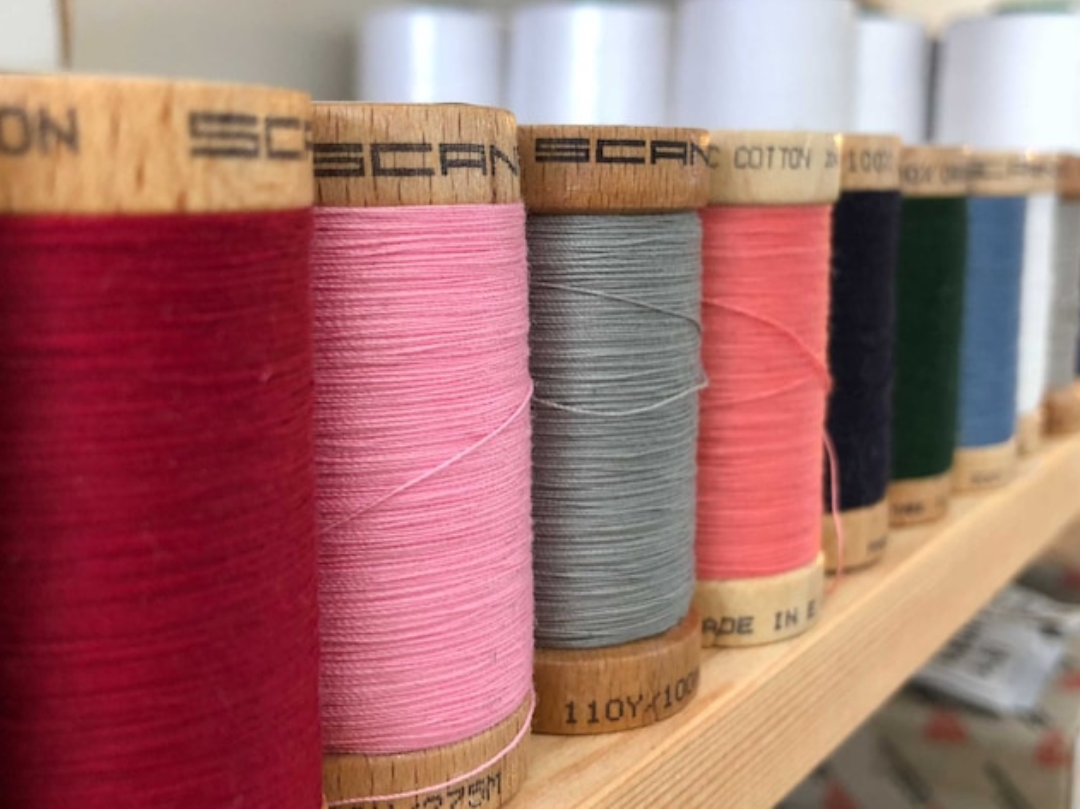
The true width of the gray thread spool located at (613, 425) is 1.9 centimeters.
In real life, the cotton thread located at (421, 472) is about 5.6 centimeters long.
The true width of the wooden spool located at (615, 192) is 2.0 centimeters.
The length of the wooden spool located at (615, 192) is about 7.0 centimeters.
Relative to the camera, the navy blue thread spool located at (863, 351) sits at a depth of 24.3 centimeters.
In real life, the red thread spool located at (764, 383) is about 6.8 centimeters long.
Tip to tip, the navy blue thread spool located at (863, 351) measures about 6.4 centimeters.
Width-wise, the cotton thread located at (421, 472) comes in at 2.2 centimeters.
